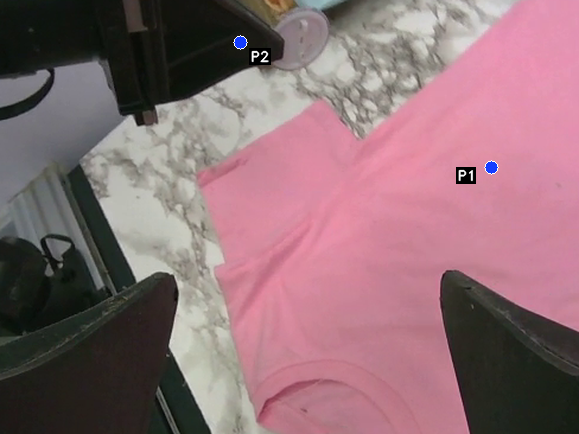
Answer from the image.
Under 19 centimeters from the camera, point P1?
no
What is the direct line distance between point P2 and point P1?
approx. 27.5 centimeters
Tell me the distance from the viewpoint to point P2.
approx. 25.7 centimeters
